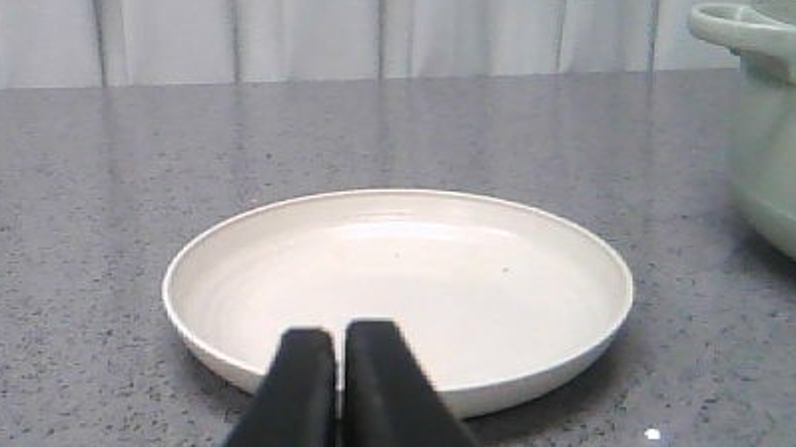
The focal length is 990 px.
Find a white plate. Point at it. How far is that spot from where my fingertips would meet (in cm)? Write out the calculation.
Where the fingertips would meet: at (334, 390), depth ≈ 12.0 cm
White plate: at (505, 294), depth ≈ 44.0 cm
Forward = object depth - fingertip depth = 44.0 - 12.0 = 32.0 cm
Right of the fingertips ≈ 7.6 cm
Down from the fingertips ≈ 3.7 cm
Total distance = √(forward² + right² + down²) = √(32.0² + 7.6² + 3.7²) = 33.1 cm
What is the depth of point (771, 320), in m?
0.429
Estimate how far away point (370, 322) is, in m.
0.117
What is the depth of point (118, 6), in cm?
87.3
